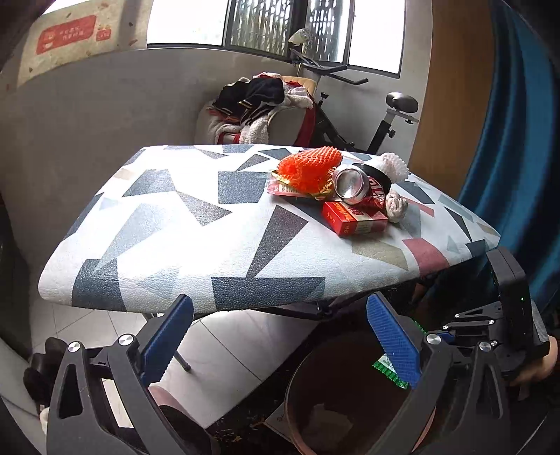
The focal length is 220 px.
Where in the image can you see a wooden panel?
(452,87)

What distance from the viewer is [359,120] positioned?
135.1 centimetres

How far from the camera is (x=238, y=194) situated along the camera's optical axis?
360 mm

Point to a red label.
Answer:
(67,35)

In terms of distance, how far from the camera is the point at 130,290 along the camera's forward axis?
180 mm

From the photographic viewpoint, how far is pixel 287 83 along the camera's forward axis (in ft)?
3.270

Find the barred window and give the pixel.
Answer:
[266,25]

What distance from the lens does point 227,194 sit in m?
0.359

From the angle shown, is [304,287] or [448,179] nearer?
[304,287]

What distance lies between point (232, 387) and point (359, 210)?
0.577 meters

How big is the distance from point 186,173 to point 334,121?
1.449 m

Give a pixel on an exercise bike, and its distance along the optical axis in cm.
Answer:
(381, 132), 108.2 cm

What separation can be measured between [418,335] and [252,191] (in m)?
0.342

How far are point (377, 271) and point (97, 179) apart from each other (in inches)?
52.16

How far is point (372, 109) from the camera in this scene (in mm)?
1250

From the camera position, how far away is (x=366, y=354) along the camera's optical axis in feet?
1.137

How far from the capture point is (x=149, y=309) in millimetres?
177

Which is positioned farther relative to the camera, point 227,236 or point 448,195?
point 448,195

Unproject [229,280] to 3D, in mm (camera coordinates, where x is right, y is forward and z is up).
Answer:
(-50, 211, -48)

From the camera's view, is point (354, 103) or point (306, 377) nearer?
point (306, 377)

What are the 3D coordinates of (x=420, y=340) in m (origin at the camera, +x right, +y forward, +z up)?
(0.059, 0.067, -0.045)
